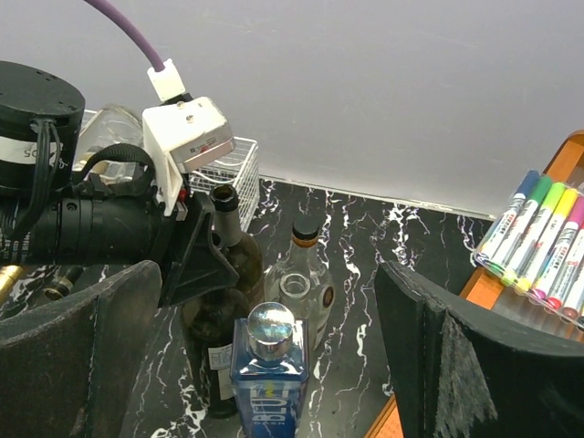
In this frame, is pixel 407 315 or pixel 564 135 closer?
pixel 407 315

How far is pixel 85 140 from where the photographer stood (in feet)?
1.977

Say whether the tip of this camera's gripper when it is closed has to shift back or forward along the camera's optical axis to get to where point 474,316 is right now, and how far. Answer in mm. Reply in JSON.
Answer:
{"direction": "back", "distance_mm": 58}

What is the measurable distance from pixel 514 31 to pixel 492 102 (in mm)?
111

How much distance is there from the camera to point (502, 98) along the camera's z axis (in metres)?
0.622

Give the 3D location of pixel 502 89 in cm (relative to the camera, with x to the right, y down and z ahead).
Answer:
(32.6, -20.0, 61.3)

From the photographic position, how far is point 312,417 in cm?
52.6

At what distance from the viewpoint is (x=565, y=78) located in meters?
0.579

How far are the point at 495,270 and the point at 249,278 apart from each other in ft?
0.829

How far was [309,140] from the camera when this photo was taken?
2.500ft

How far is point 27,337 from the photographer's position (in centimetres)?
7.4

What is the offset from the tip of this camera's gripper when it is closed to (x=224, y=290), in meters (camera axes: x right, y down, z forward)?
(-0.060, 0.054, 0.255)

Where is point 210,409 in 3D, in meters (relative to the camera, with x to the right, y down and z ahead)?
(-0.107, 0.249, 0.512)

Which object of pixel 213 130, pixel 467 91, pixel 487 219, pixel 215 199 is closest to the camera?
pixel 213 130

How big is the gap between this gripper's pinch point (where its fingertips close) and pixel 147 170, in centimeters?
15.9

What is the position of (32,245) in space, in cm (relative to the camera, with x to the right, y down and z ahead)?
(-15.6, 1.6, 23.4)

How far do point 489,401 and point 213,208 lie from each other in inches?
9.14

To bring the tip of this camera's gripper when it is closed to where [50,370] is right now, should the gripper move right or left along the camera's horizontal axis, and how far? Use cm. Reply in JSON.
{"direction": "left", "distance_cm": 4.0}

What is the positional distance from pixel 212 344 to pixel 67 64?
66.1cm

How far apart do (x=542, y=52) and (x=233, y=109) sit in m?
0.505

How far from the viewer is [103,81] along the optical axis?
2.524ft

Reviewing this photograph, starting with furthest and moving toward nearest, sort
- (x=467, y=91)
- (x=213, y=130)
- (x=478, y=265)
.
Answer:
(x=467, y=91)
(x=478, y=265)
(x=213, y=130)

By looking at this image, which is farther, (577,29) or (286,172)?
(286,172)

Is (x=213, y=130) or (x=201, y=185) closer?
(x=213, y=130)

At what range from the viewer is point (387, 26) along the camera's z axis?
1.920 feet

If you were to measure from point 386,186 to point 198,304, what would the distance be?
511mm

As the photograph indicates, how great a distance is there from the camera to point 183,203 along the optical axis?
27.9 centimetres
